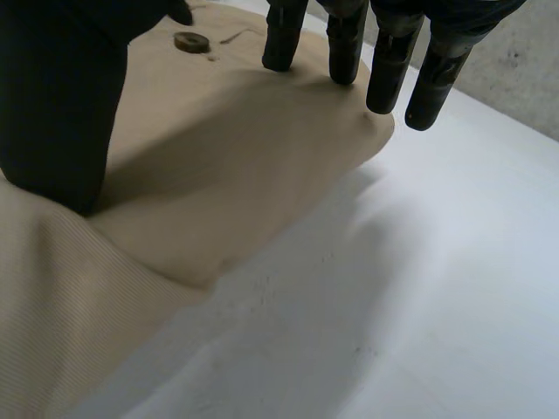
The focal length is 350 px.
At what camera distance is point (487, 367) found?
6.20 inches

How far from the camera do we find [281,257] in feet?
0.560

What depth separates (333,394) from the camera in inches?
5.10

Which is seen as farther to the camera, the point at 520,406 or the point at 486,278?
the point at 486,278

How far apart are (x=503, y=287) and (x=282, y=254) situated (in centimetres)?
13.5

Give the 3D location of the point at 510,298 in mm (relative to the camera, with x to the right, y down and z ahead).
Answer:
(133, 53, 194)

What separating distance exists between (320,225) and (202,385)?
4.13 inches

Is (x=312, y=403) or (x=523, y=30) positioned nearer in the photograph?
(x=312, y=403)

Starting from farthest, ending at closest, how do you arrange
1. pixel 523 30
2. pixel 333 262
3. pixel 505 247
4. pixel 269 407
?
pixel 523 30, pixel 505 247, pixel 333 262, pixel 269 407

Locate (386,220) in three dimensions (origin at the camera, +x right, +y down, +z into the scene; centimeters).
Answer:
(6.9, 0.9, 21.7)

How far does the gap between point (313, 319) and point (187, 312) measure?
54 mm

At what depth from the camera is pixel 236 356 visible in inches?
5.12

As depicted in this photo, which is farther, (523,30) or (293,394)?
(523,30)

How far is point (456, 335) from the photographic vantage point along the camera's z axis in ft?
0.543

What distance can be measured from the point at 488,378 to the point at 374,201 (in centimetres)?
11.5

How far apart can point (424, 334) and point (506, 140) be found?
37.0 cm

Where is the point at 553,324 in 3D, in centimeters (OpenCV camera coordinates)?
(15.2, 6.4, 18.7)

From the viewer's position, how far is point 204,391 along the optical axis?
0.119 meters

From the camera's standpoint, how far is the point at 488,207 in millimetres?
269

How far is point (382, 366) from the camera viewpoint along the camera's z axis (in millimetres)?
144

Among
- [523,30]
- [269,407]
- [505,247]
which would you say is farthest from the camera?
[523,30]

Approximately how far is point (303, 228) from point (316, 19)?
2.030 feet

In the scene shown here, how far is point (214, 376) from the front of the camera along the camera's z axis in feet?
0.402
